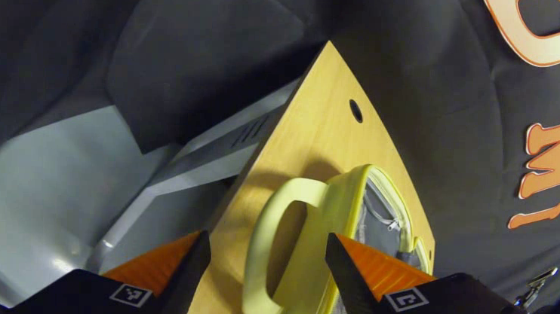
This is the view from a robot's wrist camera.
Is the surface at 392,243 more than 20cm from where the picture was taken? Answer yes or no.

Yes

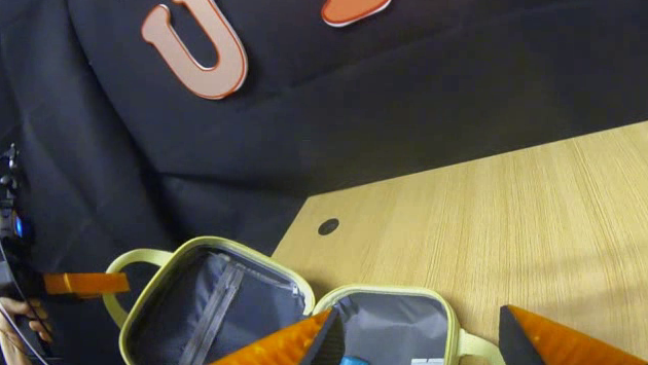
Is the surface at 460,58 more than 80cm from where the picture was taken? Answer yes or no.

No

